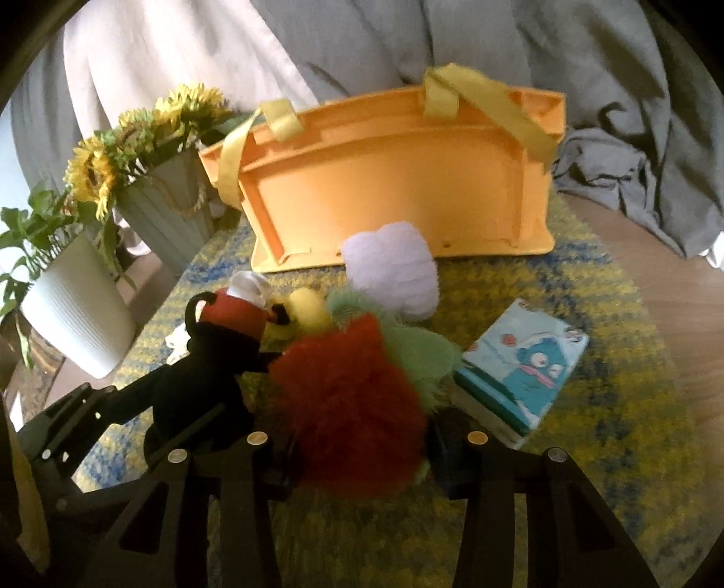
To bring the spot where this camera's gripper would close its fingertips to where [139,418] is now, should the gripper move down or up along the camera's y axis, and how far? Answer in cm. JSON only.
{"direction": "down", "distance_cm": 5.7}

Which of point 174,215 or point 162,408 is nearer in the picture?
point 162,408

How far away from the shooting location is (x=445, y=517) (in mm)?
97

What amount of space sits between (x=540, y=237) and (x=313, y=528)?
25.6 cm

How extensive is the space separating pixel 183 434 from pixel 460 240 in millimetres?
228

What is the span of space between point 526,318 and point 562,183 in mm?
318

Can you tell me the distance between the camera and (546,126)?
0.409 ft

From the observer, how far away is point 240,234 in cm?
36.7

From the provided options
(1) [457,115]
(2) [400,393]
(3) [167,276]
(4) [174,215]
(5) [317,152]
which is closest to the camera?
(2) [400,393]

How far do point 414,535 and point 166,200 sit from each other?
404 mm

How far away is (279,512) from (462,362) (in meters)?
0.122

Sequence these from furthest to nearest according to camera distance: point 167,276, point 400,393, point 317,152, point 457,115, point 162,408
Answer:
point 167,276, point 317,152, point 457,115, point 162,408, point 400,393

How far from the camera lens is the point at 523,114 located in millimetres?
114

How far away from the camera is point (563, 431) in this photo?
10.9 centimetres

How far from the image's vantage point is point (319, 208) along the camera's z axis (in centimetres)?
21.6

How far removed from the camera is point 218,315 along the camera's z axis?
14.0cm

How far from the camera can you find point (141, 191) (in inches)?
9.20

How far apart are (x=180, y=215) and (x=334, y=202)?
0.774 feet

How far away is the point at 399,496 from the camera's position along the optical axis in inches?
4.33

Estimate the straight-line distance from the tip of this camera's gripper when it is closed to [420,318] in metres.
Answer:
0.059

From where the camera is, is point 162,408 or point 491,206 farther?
point 491,206

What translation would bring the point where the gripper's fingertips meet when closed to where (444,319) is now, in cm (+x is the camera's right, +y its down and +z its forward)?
(5.2, -3.1, 5.4)

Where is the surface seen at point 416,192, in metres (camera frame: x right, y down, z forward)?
(0.038, -0.089, 0.195)

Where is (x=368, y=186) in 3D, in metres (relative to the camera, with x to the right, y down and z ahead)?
(0.002, -0.094, 0.195)

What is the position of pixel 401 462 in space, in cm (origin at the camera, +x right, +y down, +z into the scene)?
(1.1, 4.6, 7.6)

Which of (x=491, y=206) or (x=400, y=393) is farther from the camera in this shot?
(x=491, y=206)

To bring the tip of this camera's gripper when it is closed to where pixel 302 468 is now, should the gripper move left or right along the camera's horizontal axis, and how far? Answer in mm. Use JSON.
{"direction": "left", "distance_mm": 21}
